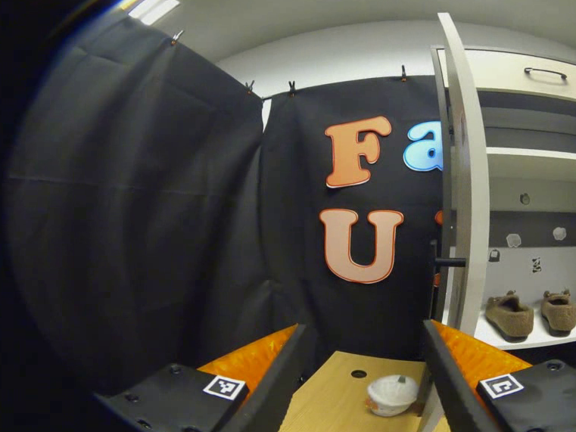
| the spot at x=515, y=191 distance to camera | 48.0 cm |
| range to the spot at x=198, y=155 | 79.6 cm |
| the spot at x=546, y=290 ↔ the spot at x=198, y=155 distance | 128.3 cm |
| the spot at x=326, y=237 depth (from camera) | 83.9 cm |
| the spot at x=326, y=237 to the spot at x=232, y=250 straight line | 34.4 cm |
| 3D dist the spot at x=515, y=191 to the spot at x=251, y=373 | 80.9 cm |
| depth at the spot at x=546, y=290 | 39.3 cm |
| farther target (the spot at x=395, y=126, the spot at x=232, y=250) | the spot at x=232, y=250 |
